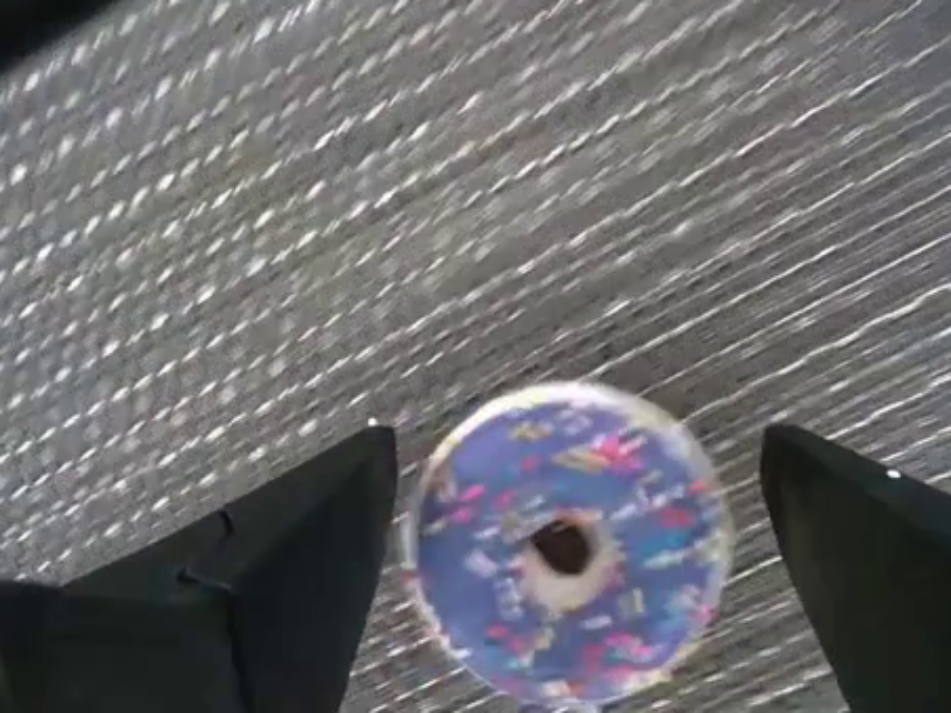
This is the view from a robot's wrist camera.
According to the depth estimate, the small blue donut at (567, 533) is 103 millimeters from the camera.
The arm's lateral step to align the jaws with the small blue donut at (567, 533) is 3 millimeters left.
